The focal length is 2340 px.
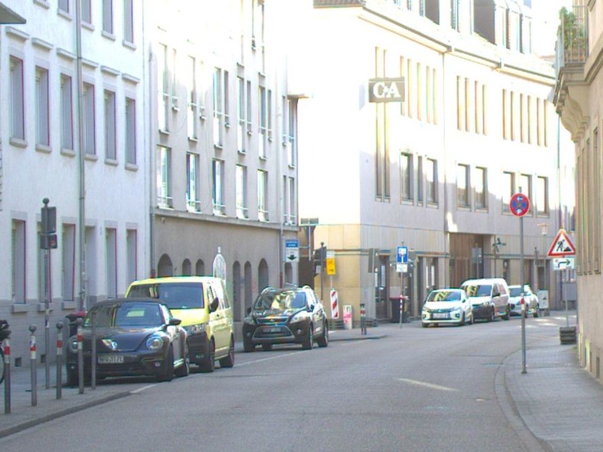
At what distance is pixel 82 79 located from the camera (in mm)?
48910

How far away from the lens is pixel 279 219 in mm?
71808

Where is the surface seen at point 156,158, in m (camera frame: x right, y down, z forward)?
(-3.50, -1.63, 56.58)

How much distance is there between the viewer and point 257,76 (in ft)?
227

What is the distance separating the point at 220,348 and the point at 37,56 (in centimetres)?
663

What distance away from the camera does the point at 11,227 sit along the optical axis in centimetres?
4269

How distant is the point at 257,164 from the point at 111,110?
16.9 metres

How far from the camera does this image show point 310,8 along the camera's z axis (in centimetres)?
7793

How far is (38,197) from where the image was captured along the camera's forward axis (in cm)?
4497

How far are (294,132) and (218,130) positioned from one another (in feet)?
37.4

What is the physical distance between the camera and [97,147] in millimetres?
50170

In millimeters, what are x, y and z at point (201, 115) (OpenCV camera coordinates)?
(-2638, -2903, 61849)

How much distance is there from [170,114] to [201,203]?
412cm

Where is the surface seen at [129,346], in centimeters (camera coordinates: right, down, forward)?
(-294, 205, 4010)

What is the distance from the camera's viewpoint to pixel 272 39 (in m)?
71.4

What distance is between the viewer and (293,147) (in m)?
75.0
